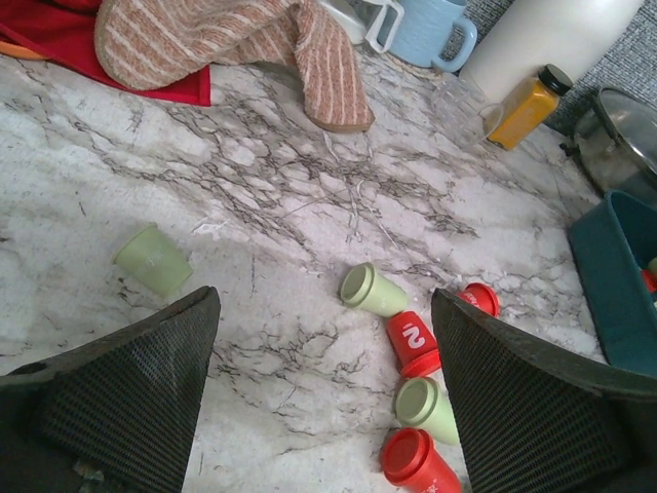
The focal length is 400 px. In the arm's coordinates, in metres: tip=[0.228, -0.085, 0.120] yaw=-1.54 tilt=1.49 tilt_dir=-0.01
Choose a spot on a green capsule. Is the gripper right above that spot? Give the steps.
Green capsule: pixel (155, 260)
Spot straight below the gripper: (234, 380)
Offset right in the image ~ -0.059 m
Offset up in the image ~ 0.054 m
Image right, in the arm's axes = (cos(yaw), sin(yaw)) = (cos(-1.54), sin(-1.54)) = (0.031, -1.000)
Image up, in the arm's axes = (-sin(yaw), cos(yaw)) = (1.000, 0.031)
Move = offset right * image right + offset up * image up = -0.059 * (0.031, -1.000) + 0.054 * (1.000, 0.031) = (0.052, 0.061) m
Goal = tip + move = (0.228, -0.085) + (0.052, 0.061) = (0.280, -0.024) m
Distance to move = sqrt(0.052**2 + 0.061**2) = 0.080 m
Lined up (within 0.02 m)? 0.080 >= 0.02, so no
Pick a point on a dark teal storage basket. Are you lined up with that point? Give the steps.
Dark teal storage basket: pixel (606, 278)
Spot straight below the gripper: (234, 380)
Offset right in the image ~ 0.375 m
Offset up in the image ~ 0.143 m
Image right, in the arm's axes = (cos(yaw), sin(yaw)) = (cos(-1.54), sin(-1.54)) = (0.031, -1.000)
Image up, in the arm's axes = (-sin(yaw), cos(yaw)) = (1.000, 0.031)
Move = offset right * image right + offset up * image up = 0.375 * (0.031, -1.000) + 0.143 * (1.000, 0.031) = (0.155, -0.371) m
Goal = tip + move = (0.228, -0.085) + (0.155, -0.371) = (0.383, -0.456) m
Distance to move = sqrt(0.155**2 + (-0.371)**2) = 0.402 m
Lined up (within 0.02 m)? 0.402 >= 0.02, so no
